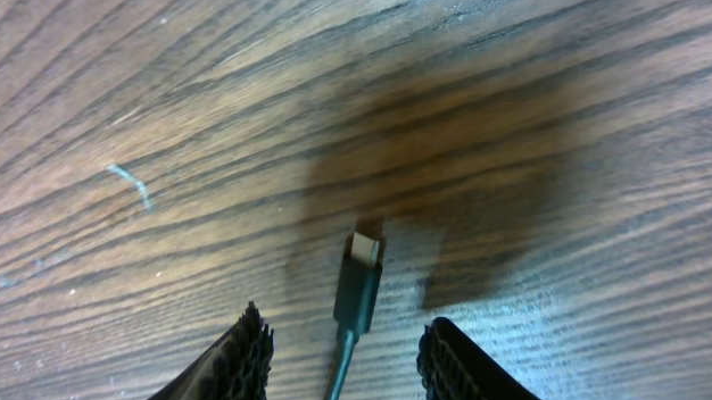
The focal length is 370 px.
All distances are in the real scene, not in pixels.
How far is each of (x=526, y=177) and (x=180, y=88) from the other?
3.69 inches

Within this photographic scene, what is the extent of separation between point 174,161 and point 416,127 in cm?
7.1

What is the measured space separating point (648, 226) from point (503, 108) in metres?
0.04

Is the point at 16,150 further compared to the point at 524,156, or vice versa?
the point at 16,150

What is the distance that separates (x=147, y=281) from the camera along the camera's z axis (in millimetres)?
126

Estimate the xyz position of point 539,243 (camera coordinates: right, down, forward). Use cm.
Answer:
(4.7, 1.1, 9.4)

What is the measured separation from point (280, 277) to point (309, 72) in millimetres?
61

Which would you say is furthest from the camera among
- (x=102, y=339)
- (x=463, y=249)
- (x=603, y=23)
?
(x=102, y=339)

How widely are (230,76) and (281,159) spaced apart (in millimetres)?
25

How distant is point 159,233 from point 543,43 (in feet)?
0.39

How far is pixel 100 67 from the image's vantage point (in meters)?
0.10

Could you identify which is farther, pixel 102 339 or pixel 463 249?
pixel 102 339

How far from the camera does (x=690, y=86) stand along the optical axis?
7.7cm

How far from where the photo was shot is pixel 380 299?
109 mm

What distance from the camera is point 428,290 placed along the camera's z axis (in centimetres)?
10.5

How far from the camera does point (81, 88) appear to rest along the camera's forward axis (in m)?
0.11

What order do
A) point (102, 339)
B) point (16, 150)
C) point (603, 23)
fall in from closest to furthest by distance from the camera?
1. point (603, 23)
2. point (16, 150)
3. point (102, 339)

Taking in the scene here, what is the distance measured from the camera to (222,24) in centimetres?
9.3

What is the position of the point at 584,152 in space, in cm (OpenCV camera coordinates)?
(5.3, -1.1, 8.5)

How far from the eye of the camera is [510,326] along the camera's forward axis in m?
0.10

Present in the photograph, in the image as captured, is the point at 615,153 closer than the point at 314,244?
Yes

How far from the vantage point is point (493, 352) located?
107mm

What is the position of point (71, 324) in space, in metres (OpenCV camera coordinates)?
(-0.111, 0.048, 0.142)
